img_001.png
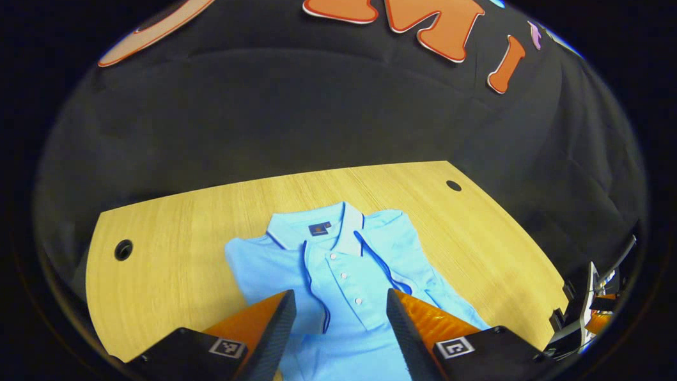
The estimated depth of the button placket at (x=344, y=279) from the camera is 259 millimeters.
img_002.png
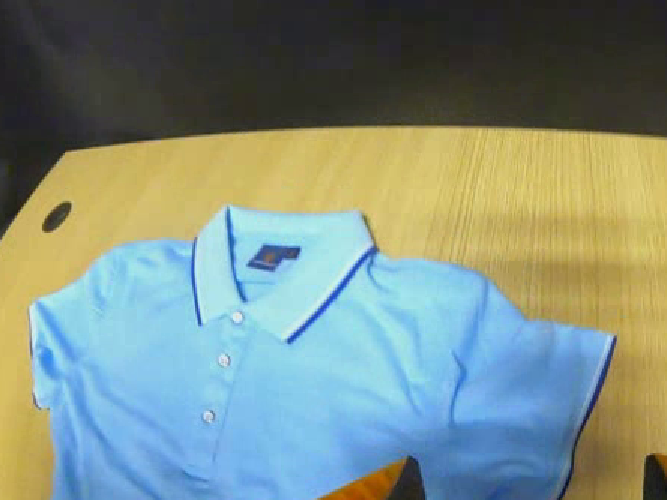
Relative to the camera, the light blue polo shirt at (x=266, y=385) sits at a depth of 310 millimeters.
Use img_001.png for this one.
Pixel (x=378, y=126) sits 442 millimeters from the camera.
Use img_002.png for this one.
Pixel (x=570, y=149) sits 378 millimeters from the camera.
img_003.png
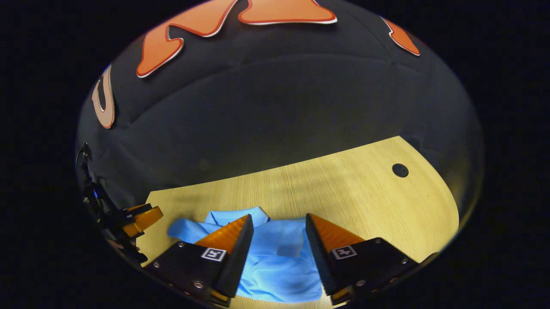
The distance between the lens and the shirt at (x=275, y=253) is 189 millimeters.
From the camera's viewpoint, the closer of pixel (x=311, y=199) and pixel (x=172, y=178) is pixel (x=311, y=199).
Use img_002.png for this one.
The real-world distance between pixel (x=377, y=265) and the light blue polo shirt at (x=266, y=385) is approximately 124 millimeters.
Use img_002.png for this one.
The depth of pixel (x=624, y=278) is 279 millimeters.
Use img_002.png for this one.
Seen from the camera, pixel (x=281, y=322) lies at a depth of 337 millimeters.
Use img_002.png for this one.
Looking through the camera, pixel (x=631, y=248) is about 293 millimeters away.
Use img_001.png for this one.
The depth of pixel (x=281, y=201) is 389 millimeters.
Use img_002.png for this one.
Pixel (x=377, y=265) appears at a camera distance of 346 millimeters.
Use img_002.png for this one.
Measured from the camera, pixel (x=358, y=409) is 273 millimeters away.
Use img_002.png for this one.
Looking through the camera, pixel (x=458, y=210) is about 368 millimeters away.
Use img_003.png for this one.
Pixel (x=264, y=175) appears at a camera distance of 377 millimeters.
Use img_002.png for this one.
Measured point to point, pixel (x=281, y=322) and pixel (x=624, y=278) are 242 millimeters apart.
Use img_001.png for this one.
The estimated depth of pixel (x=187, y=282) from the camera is 210 millimeters.
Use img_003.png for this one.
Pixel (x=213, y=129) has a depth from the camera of 258 millimeters.
